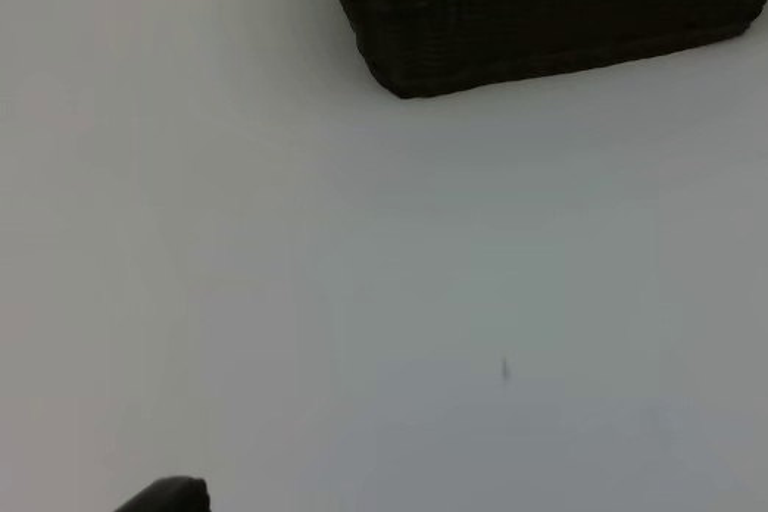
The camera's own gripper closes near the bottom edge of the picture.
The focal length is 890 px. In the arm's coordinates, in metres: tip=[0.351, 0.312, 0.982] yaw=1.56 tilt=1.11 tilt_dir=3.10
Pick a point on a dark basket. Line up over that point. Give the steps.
Dark basket: at (559, 0)
Spot straight below the gripper: below the picture
Offset right in the picture ~ 0.051 m
Offset up in the picture ~ 0.361 m
Picture right, in the arm's axes = (cos(yaw), sin(yaw)) = (cos(1.56), sin(1.56)) = (0.011, 1.000)
Picture up, in the arm's axes = (-sin(yaw), cos(yaw)) = (-1.000, 0.011)
Move = offset right * picture right + offset up * picture up = 0.051 * (0.011, 1.000) + 0.361 * (-1.000, 0.011) = (-0.360, 0.055) m
Target = tip + move = (0.351, 0.312) + (-0.360, 0.055) = (-0.009, 0.367) m
Distance to move = sqrt((-0.360)**2 + 0.055**2) = 0.364 m
Lined up already (within 0.02 m)? 0.364 >= 0.02, so no
